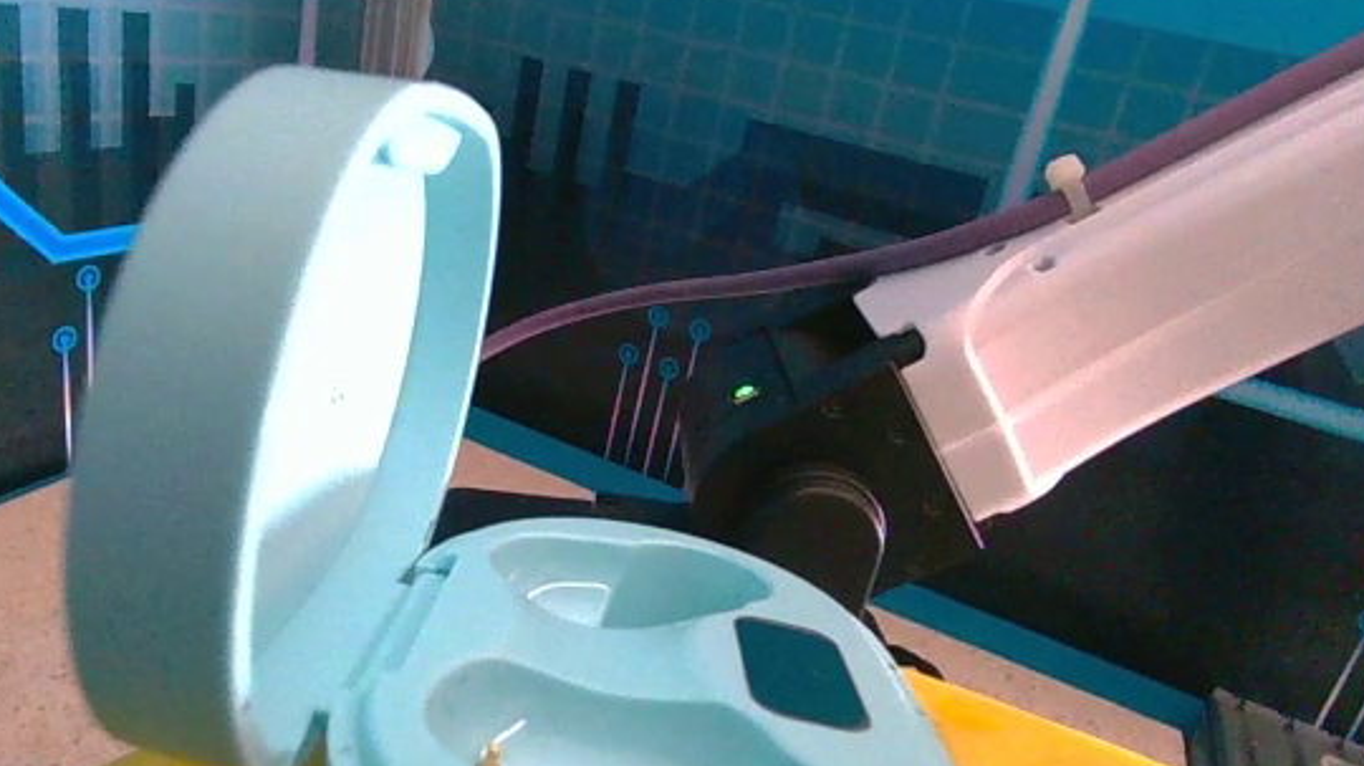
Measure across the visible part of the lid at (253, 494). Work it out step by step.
Physical size ≈ 4.0 cm
Endpoints: (188, 758), (358, 76)
Size in pixels = √((358 − 188)² + (758 − 76)²) = 703 px
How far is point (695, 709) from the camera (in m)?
0.062
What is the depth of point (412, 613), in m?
0.072
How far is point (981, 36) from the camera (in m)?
0.629
